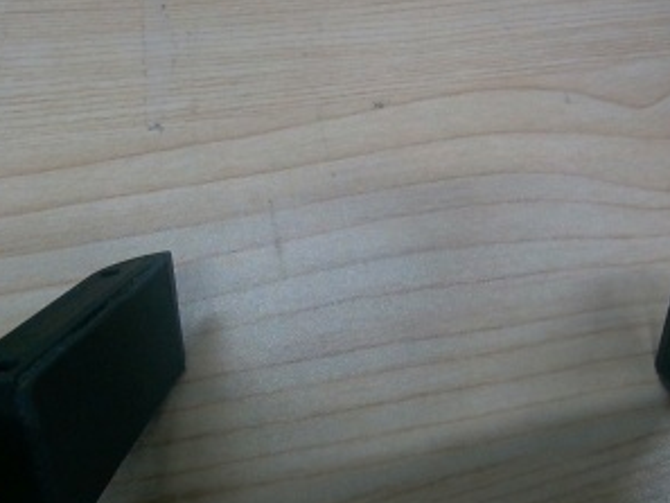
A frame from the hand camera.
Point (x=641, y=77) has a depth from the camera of 124 mm.
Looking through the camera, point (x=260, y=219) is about 114 mm away.
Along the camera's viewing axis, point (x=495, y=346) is 98 mm out.
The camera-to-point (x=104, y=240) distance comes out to 115 mm.
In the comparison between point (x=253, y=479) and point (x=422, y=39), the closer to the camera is point (x=253, y=479).
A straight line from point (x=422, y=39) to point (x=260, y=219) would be 69 mm long.
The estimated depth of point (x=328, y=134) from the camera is 123 mm.
